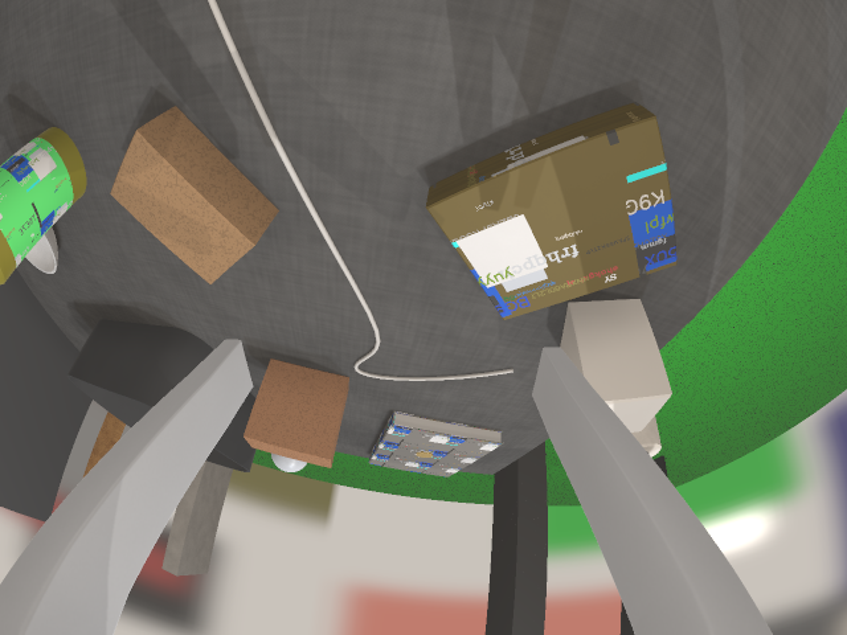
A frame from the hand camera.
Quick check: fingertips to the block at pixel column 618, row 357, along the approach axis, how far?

0.049 m

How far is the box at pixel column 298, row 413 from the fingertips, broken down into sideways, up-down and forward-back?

left 0.092 m, then down 0.123 m, then forward 0.114 m

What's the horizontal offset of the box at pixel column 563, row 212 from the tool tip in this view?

right 0.070 m

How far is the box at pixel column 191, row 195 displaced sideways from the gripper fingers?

left 0.093 m

